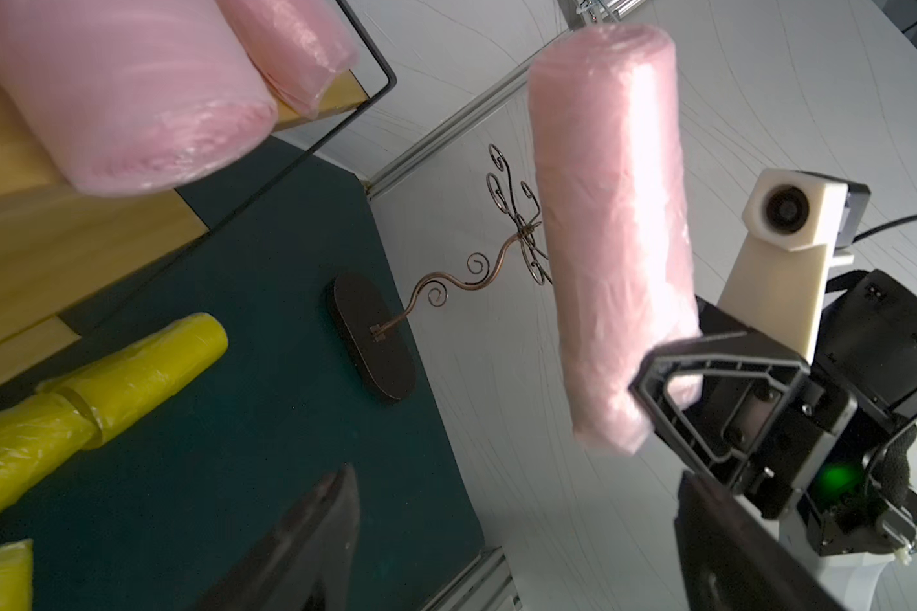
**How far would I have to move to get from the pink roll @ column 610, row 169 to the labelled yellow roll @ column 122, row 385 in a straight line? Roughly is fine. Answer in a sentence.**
The pink roll @ column 610, row 169 and the labelled yellow roll @ column 122, row 385 sit about 44 cm from each other.

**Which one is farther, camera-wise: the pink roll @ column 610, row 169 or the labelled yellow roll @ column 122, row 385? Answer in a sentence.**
Between the pink roll @ column 610, row 169 and the labelled yellow roll @ column 122, row 385, the greater distance from the camera belongs to the labelled yellow roll.

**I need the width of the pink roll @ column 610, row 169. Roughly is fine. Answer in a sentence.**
The real width of the pink roll @ column 610, row 169 is roughly 5 cm.

